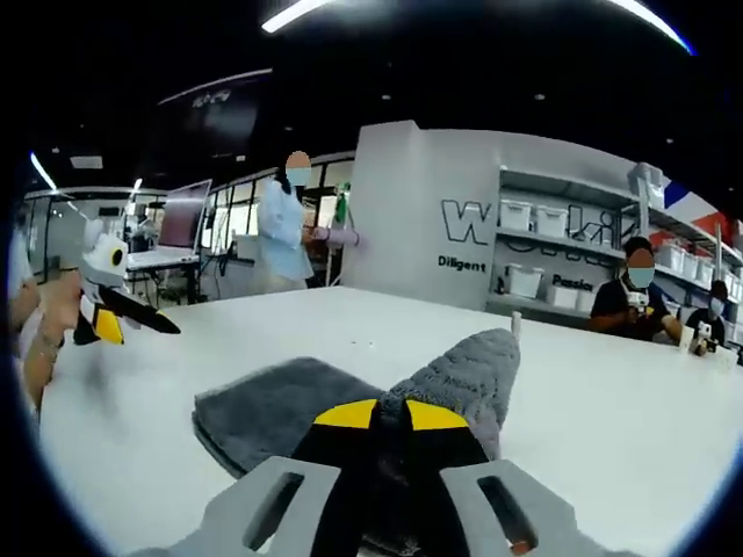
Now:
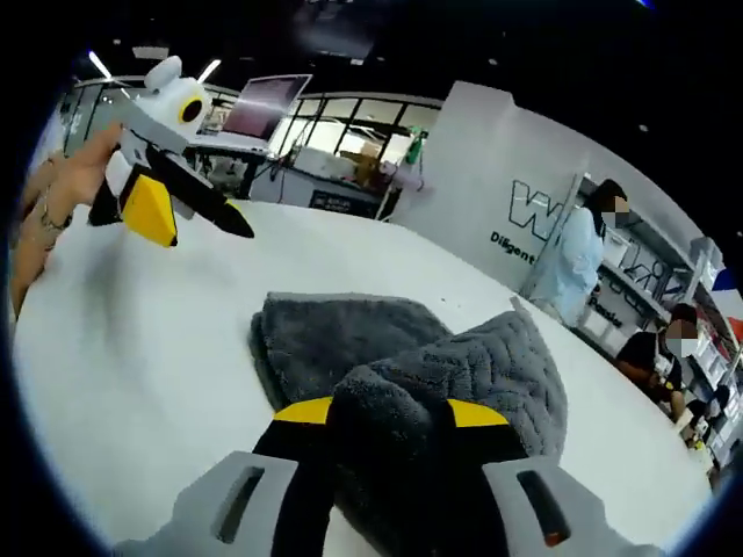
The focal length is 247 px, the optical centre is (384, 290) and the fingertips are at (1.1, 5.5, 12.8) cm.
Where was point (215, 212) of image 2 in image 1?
[154, 322]
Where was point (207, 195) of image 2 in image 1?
[144, 311]
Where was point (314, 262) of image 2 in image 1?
[236, 345]
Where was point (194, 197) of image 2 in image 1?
[138, 314]
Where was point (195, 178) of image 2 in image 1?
[134, 300]
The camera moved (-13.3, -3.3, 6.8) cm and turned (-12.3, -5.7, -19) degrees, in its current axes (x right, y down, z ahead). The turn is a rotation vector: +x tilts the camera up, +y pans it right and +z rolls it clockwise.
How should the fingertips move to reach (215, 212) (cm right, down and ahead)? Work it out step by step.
Same point in image 1: (154, 322)
Lens distortion: too large to triangulate
Estimated depth: about 18.8 cm
Right of the camera: about -16.4 cm
Down from the camera: about -7.5 cm
From the fingertips = (right, down, depth) - fingertips = (-16.4, -7.5, 18.8) - (1.1, 5.5, 12.8) = (-17.5, -13.0, 6.0) cm
Would the fingertips close on that exact spot? no
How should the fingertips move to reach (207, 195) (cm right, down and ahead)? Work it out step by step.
Same point in image 1: (144, 311)
Lens distortion: too large to triangulate
Estimated depth: about 17.7 cm
Right of the camera: about -17.0 cm
Down from the camera: about -9.1 cm
From the fingertips = (right, down, depth) - fingertips = (-17.0, -9.1, 17.7) - (1.1, 5.5, 12.8) = (-18.1, -14.6, 4.9) cm
Would the fingertips close on that exact spot? no
